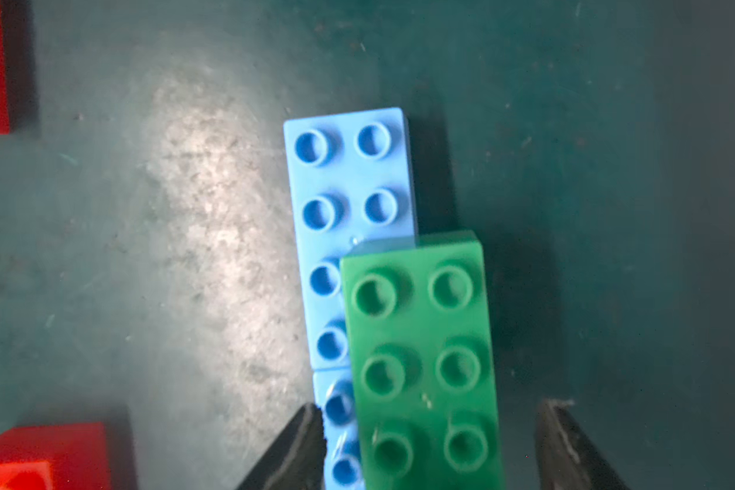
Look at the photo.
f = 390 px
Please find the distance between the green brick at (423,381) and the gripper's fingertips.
I'd put it at 1.6cm.
